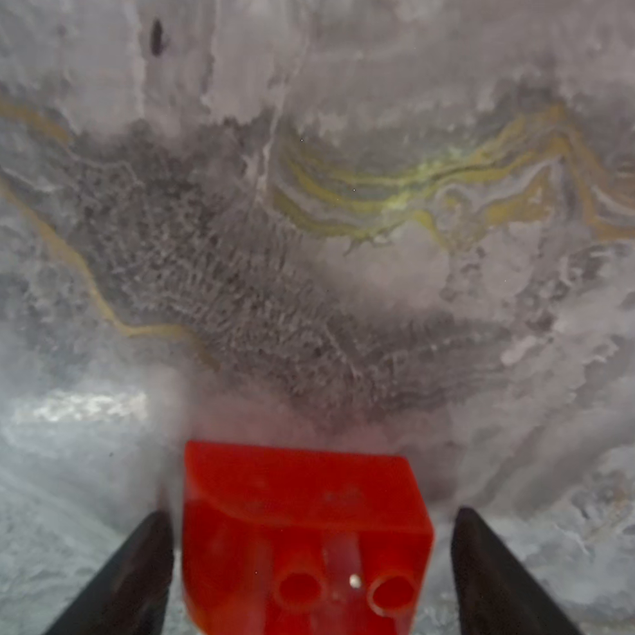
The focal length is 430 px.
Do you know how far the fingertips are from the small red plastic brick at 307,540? 0.9 inches
